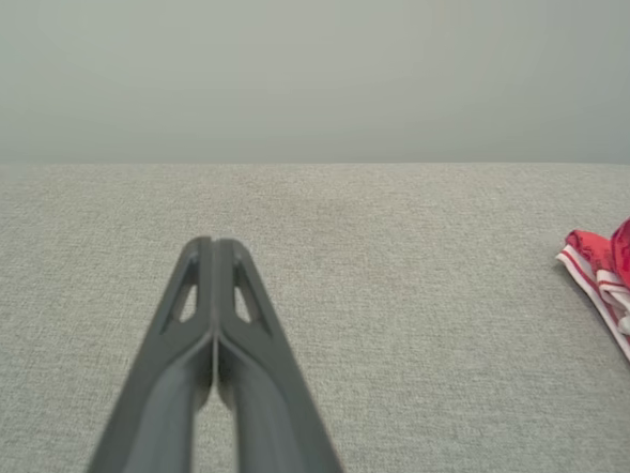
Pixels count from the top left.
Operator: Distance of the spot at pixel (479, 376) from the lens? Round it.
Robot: About 0.28m from the camera.
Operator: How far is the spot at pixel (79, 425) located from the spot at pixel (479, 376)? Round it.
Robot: Estimated: 0.19m.
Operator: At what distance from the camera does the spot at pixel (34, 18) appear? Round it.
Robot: Estimated at 0.59m.
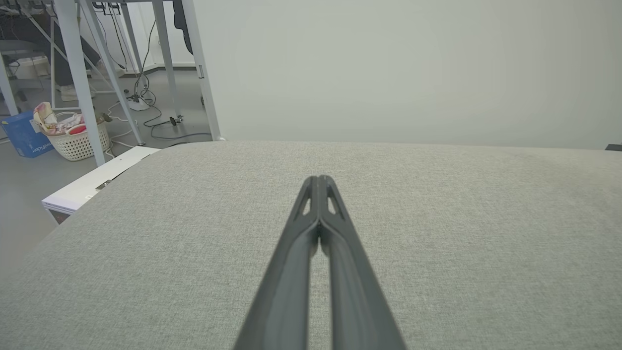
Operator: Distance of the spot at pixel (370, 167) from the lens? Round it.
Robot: About 0.38m from the camera.
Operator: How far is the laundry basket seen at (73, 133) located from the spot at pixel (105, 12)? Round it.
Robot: Estimated: 1.40m.
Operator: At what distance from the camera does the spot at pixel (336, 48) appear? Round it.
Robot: Estimated at 0.58m.
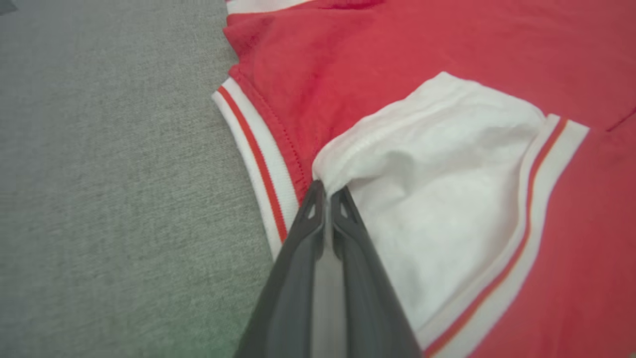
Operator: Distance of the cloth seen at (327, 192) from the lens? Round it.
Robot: About 0.09m from the camera.
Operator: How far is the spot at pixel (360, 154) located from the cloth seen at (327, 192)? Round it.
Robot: Estimated: 0.02m.
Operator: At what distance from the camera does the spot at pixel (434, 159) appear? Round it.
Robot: Estimated at 0.10m.
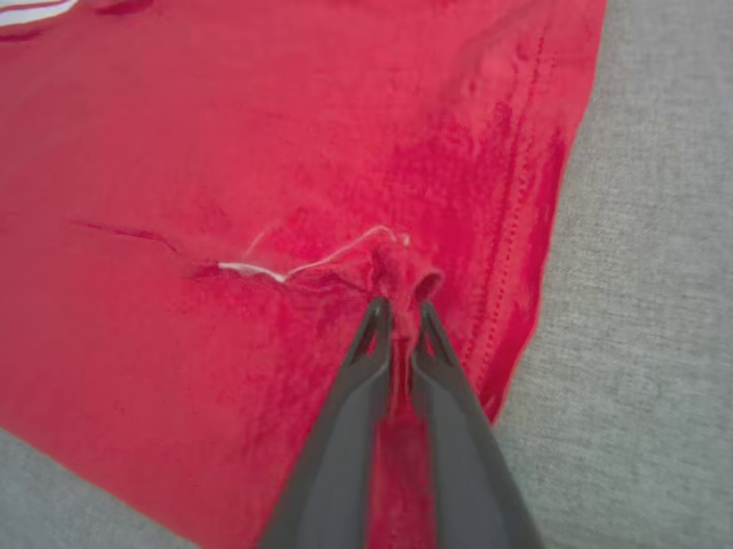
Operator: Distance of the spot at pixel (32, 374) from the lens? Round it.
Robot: About 0.15m from the camera.
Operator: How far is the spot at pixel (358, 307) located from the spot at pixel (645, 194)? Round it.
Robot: Estimated: 0.10m.
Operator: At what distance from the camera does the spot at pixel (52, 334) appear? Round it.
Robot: Estimated at 0.16m.
